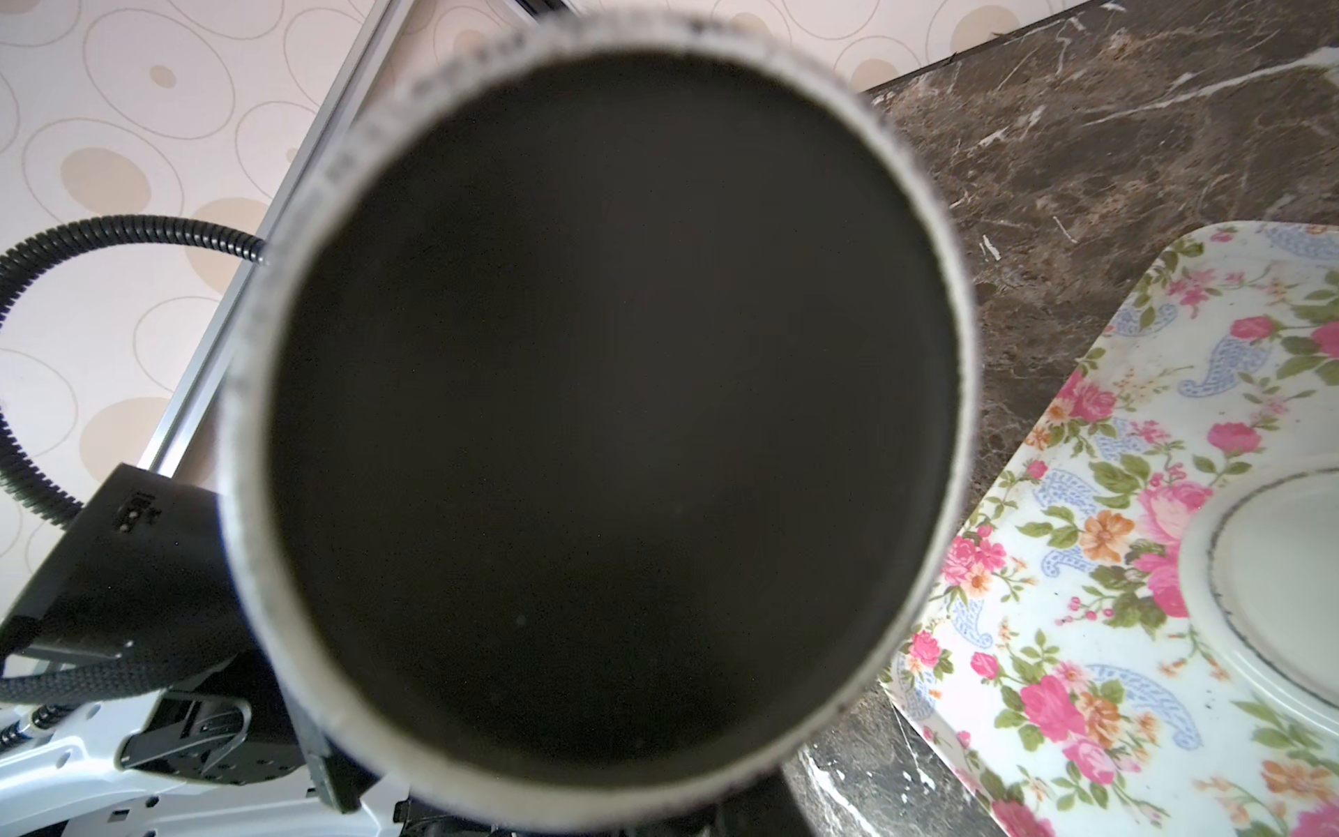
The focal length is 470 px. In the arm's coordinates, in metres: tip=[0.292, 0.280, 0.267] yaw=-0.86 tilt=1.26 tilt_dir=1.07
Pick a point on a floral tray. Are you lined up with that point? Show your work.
Floral tray: at (1076, 702)
Where the gripper would land, going straight down: (1030, 737)
Gap right in the picture: about 0.025 m
Gap up in the picture: about 0.012 m
Picture right, in the arm's axes = (cos(yaw), sin(yaw)) = (cos(-0.86), sin(-0.86)) = (0.652, -0.758)
Picture up, in the arm's axes = (-sin(yaw), cos(yaw)) = (0.758, 0.652)
Move = gap right * picture right + gap up * picture up = 0.025 * (0.652, -0.758) + 0.012 * (0.758, 0.652) = (0.025, -0.011) m
Goal = tip + move = (0.292, 0.280) + (0.025, -0.011) = (0.317, 0.269) m
Distance to move = sqrt(0.025^2 + (-0.011)^2) = 0.027 m
Lined up (within 0.02 m)? 0.027 >= 0.02, so no
